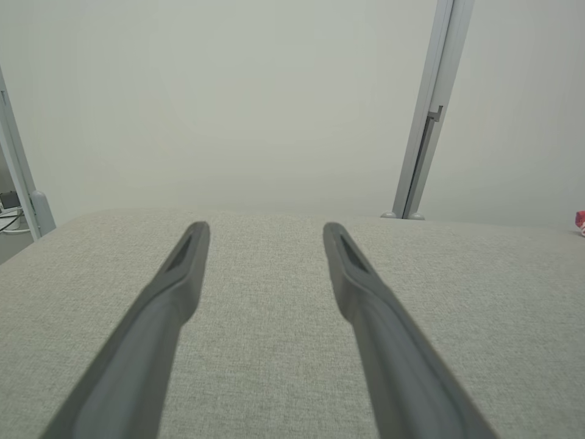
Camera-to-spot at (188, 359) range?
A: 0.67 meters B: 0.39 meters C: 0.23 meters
C

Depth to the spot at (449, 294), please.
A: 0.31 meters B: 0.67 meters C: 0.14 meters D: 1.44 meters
A

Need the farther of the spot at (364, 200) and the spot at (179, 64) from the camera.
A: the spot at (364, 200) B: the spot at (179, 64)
A

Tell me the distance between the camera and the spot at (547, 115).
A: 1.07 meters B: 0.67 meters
B

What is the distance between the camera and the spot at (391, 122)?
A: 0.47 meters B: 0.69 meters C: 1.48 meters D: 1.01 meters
B

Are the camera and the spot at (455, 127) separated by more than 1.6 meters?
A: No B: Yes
A

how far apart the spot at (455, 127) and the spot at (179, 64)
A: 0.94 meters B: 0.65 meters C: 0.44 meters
B

